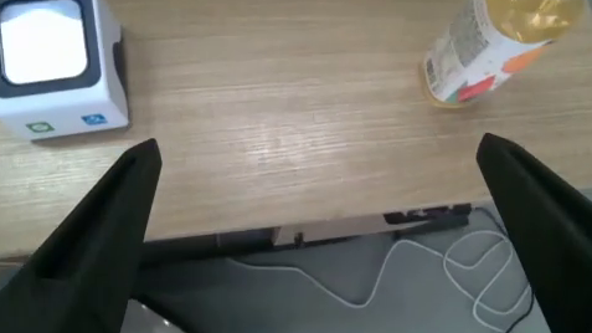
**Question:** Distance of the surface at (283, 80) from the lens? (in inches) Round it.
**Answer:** 16 inches

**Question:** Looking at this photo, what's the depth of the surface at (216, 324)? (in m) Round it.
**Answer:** 0.99 metres

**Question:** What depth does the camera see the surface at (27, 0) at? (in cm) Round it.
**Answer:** 32 centimetres

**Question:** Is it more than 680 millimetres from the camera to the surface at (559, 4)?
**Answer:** no

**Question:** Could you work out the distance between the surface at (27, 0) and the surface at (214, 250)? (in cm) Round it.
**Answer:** 78 centimetres

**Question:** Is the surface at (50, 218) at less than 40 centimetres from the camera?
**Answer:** yes

